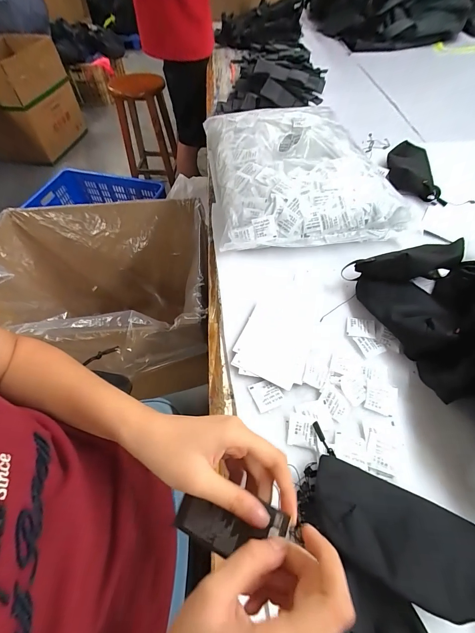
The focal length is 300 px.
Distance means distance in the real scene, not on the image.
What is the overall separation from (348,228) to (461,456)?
0.40 metres

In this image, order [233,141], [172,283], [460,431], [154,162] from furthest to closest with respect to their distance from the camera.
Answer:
[154,162]
[172,283]
[233,141]
[460,431]

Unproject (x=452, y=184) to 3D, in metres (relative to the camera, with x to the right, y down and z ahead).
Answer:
(0.841, -0.517, 1.172)

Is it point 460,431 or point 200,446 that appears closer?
point 200,446

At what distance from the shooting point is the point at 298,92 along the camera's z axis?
940 mm

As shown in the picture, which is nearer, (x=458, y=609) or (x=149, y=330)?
(x=458, y=609)

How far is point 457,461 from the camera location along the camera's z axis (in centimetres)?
38.3

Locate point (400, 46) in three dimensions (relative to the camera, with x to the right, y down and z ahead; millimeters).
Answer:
(938, -1555, 1724)

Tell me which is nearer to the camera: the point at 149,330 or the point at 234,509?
the point at 234,509

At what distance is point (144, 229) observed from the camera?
3.293 ft

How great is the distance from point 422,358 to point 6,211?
1.15 meters

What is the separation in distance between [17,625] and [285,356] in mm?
357

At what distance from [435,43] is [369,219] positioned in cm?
201.0

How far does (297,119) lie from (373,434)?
0.68 m

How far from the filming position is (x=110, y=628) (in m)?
0.23

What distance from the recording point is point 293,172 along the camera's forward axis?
0.59 m

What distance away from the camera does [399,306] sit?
0.47 meters

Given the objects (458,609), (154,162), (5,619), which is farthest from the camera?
(154,162)

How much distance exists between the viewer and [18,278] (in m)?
0.87

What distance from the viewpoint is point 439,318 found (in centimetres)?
43.6

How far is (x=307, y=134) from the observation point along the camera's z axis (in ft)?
2.21

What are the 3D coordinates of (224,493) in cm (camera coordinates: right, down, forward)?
(-1.0, 13.2, 22.4)

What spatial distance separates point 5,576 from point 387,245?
2.179 feet
